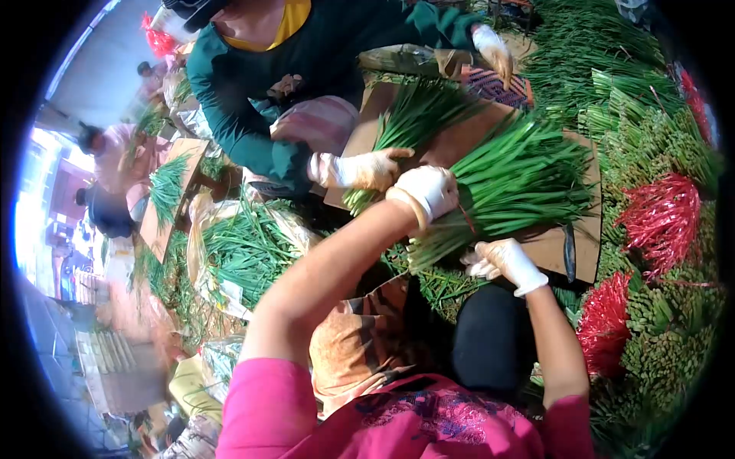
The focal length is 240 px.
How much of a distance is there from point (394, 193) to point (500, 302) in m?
0.272

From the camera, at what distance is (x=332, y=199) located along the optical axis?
19.98 inches

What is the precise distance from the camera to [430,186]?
30.8 centimetres

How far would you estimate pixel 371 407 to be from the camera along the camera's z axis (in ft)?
0.701

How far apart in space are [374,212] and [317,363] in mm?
317

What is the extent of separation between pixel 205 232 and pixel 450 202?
0.840 metres

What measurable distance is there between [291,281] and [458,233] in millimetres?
284

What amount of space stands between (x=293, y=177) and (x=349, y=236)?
8.35 inches

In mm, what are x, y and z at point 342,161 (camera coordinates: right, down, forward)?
(-63, -131, 434)

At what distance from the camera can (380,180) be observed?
1.465ft

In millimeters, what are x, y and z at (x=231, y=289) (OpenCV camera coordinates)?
(-461, 188, 632)

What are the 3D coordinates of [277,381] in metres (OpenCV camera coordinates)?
(-0.086, 0.131, 0.160)

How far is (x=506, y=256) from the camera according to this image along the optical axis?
12.88 inches

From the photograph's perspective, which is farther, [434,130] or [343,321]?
[434,130]

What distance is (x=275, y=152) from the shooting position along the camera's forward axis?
1.283 feet

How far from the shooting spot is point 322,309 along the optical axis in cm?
24.2

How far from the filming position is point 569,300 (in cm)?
49.1

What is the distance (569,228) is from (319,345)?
0.570 metres

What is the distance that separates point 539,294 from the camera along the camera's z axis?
0.940 ft
